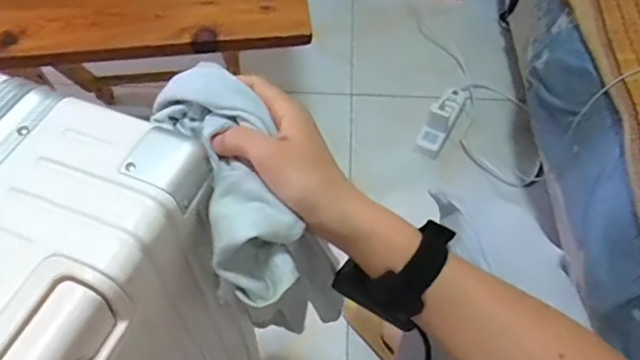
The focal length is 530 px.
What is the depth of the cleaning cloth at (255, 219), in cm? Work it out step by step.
Edge pixels: (197, 63), (300, 332)
Actual size ≈ 20.1 cm
Size in pixels = √((300 − 197)² + (332 − 63)²) = 288 px
Depth = focal length × actual size / size in pixels = 530 × 20.1 / 288 = 37.0 cm
